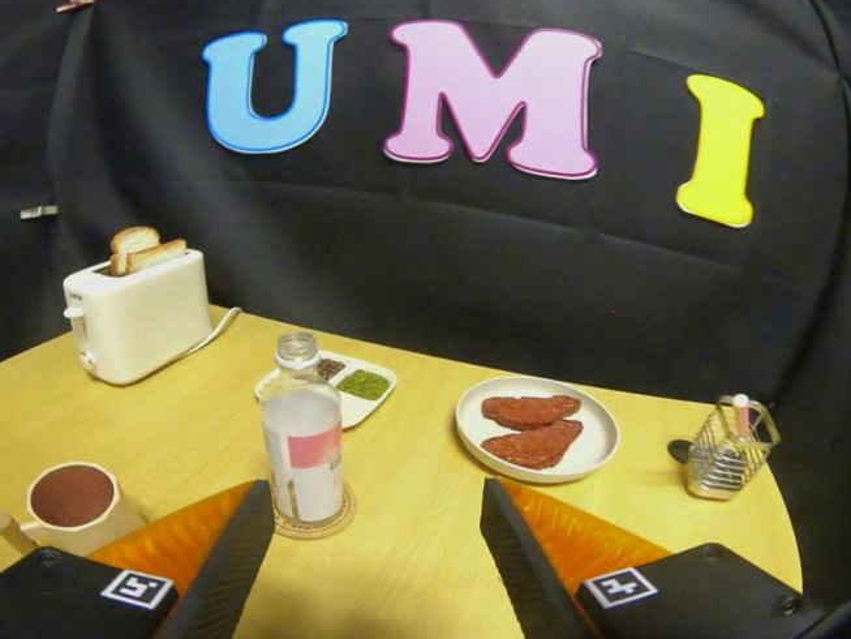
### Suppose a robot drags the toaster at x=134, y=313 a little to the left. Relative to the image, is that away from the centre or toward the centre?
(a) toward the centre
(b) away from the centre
(b) away from the centre

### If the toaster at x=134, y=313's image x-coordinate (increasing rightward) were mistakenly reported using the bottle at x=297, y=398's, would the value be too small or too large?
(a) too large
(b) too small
(a) too large

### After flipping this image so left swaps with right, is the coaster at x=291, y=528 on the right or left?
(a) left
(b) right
(b) right

